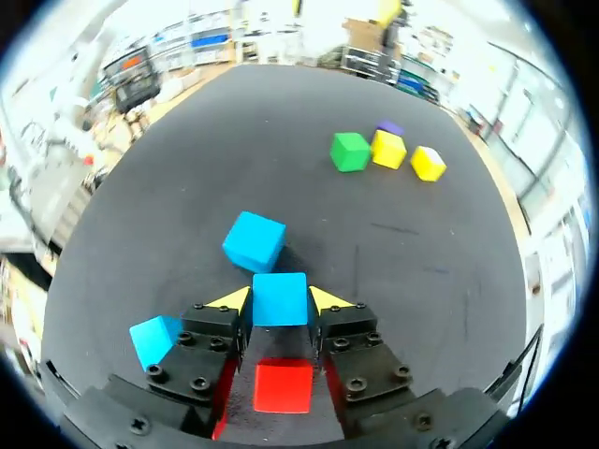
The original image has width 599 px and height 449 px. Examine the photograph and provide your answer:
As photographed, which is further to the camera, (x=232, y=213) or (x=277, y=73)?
(x=277, y=73)

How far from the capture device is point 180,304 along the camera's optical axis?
0.396 ft

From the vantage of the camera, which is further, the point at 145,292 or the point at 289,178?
the point at 289,178

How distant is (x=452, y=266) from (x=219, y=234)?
0.726 feet

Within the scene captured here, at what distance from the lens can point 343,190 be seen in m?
0.185

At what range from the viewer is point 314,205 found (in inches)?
6.83

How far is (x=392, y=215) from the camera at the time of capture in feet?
0.561

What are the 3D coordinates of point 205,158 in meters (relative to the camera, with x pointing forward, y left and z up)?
(0.204, 0.093, 0.068)

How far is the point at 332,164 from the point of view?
20.4cm

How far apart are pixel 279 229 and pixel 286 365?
0.083m

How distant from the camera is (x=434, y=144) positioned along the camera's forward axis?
0.845 feet

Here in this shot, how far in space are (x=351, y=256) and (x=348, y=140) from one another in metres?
0.116

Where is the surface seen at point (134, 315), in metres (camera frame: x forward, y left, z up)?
(0.109, 0.123, -0.079)

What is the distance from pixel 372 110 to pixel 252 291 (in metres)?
0.350

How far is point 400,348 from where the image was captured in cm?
10.5

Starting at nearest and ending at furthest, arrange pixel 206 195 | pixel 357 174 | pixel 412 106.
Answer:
pixel 206 195, pixel 357 174, pixel 412 106

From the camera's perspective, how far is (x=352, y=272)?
0.140m
